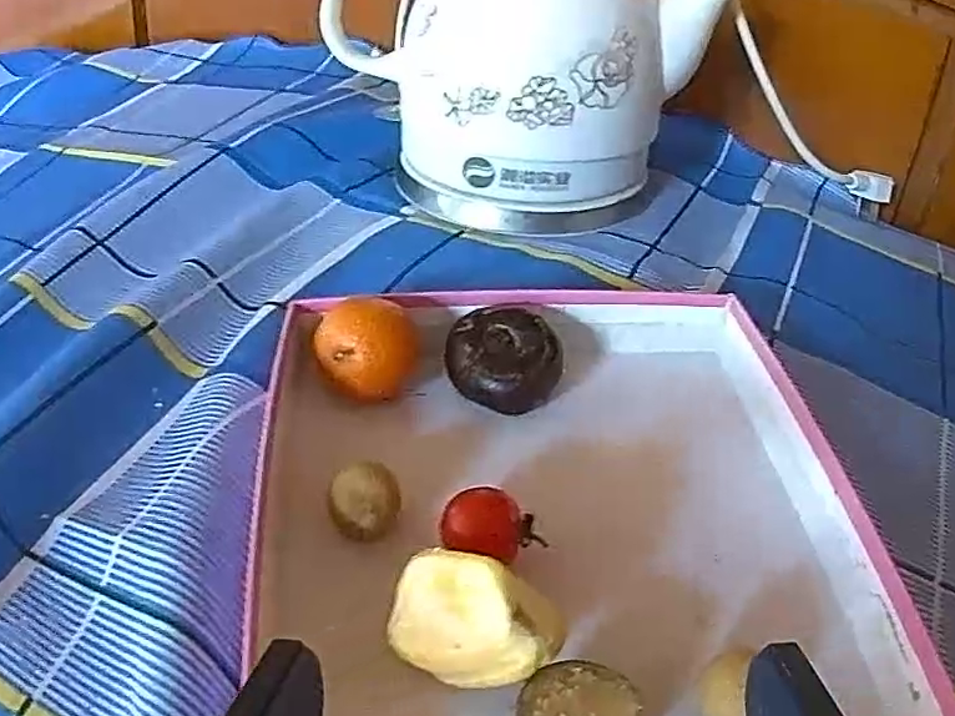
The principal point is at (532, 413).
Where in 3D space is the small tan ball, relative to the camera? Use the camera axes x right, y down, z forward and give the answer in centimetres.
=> [-5.1, 1.6, 23.2]
